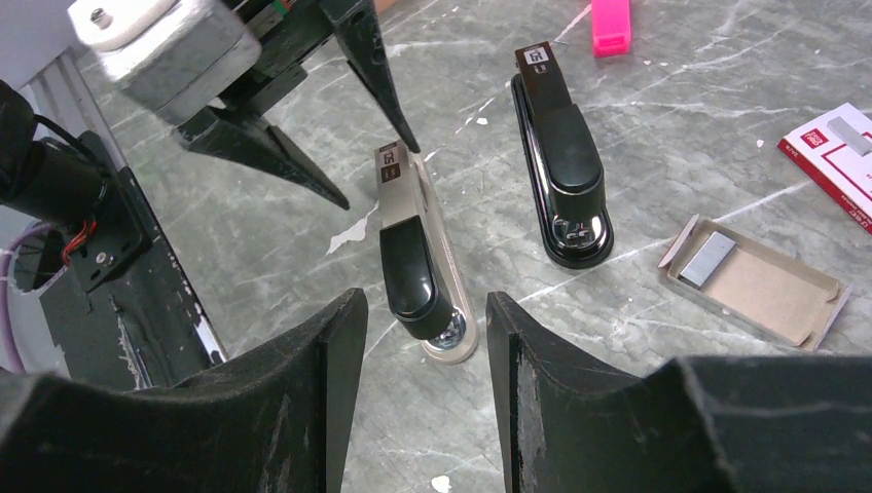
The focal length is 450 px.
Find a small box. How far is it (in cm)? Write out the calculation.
Pixel: (761, 288)
Opposite edges: (734, 321), (769, 248)
Span in the image = sqrt((769 - 734)^2 + (321 - 248)^2) = 81 px
Real span ≈ 4.5 cm
Distance = focal length * real span / span in the image = 450 * 4.5 / 81 = 25.0 cm
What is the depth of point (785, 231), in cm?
24.3
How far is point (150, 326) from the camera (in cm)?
35.3
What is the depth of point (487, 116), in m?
0.333
